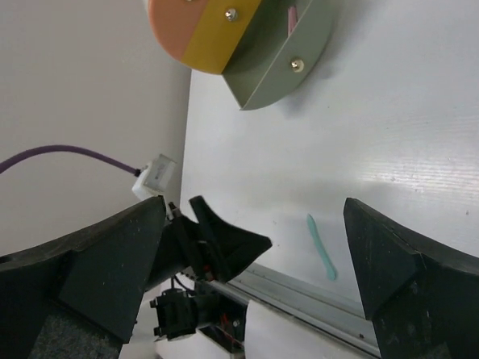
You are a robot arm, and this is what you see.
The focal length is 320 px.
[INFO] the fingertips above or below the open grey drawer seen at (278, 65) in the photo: below
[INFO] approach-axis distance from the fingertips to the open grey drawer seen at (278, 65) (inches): 13
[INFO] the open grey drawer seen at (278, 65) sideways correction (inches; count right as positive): 1
